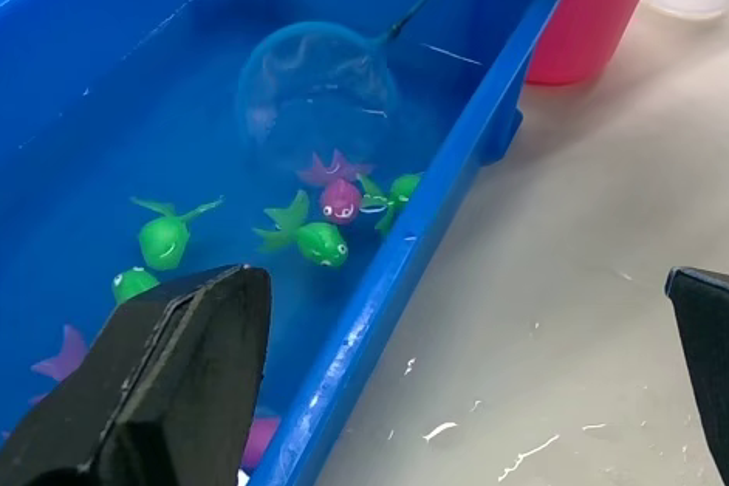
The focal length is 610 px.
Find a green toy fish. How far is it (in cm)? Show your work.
Pixel: (135, 276)
Edge pixels: (113, 292), (149, 274)
Apparent size = sqrt((149 - 113)^2 + (292 - 274)^2) = 40 px
Actual size: about 1.5 cm
Depth = focal length * actual size / apparent size = 610 * 1.5 / 40 = 22.9 cm
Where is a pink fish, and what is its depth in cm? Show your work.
Pixel: (341, 198)
Edge pixels: (323, 190), (357, 213)
Apparent size = sqrt((357 - 323)^2 + (213 - 190)^2) = 41 px
Actual size: about 1.7 cm
Depth = focal length * actual size / apparent size = 610 * 1.7 / 41 = 25.3 cm
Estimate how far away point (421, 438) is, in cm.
24.7
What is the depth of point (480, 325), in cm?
27.9
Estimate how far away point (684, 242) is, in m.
0.324
